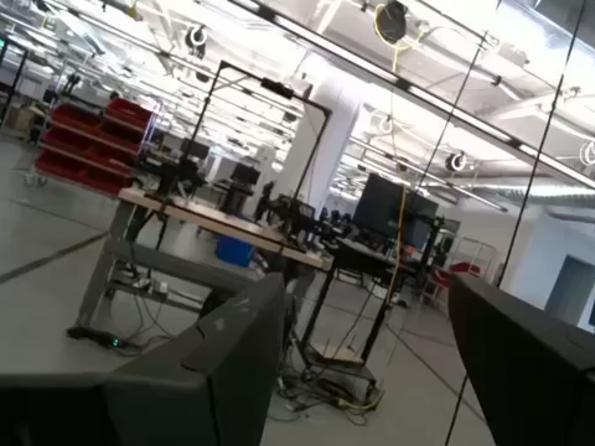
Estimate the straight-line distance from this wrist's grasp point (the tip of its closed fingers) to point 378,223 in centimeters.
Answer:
261.9

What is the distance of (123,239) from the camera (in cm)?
231.4

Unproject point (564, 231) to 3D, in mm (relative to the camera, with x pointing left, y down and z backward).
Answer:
(-3197, 96, -4537)

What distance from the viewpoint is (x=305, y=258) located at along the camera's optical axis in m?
2.28

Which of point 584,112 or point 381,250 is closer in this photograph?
point 381,250

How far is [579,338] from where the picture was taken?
63 millimetres

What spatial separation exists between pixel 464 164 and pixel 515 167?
60.0 cm

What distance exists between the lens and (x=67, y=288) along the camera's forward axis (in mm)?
2756

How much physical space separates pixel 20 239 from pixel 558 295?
534.1 centimetres

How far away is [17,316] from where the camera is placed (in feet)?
7.24

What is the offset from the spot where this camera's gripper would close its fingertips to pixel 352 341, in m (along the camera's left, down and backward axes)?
(-0.466, 1.010, -3.349)

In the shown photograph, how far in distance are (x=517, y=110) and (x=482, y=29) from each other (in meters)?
1.29

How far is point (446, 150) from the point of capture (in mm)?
4812

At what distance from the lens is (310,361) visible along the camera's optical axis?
2.79 meters

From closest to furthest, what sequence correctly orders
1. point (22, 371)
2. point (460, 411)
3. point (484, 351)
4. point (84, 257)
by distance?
point (484, 351) → point (22, 371) → point (460, 411) → point (84, 257)

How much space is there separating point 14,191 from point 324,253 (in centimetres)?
378.9

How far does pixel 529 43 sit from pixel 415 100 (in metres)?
0.94

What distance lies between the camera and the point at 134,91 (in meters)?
5.24

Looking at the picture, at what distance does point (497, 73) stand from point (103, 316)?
4082 mm

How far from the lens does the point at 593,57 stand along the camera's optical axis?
257.7 centimetres

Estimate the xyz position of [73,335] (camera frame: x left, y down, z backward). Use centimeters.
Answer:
(119.2, 60.1, -223.0)

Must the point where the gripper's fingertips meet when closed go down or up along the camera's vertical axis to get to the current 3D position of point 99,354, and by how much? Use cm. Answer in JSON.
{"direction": "down", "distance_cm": 65.8}

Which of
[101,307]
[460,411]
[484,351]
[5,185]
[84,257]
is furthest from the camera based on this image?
[5,185]

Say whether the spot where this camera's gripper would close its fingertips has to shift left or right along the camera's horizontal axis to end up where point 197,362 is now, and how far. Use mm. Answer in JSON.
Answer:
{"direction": "left", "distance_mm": 34}

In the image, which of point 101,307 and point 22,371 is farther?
point 101,307

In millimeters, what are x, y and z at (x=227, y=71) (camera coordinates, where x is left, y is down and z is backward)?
(528, -1161, -3127)

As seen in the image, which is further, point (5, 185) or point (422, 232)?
point (5, 185)
